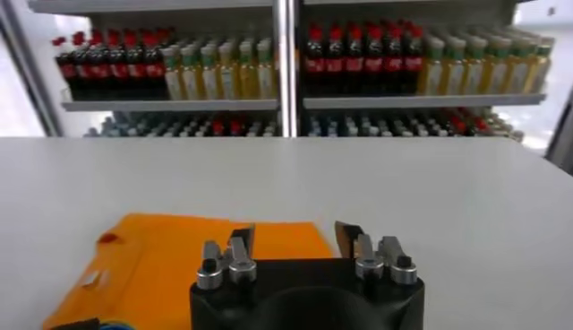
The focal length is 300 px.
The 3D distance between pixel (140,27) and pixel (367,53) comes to 41 inches.
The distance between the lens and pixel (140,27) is 53 inches.
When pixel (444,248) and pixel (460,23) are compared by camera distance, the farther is pixel (460,23).
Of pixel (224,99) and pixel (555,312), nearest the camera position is pixel (555,312).
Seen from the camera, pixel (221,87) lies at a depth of 45 inches.
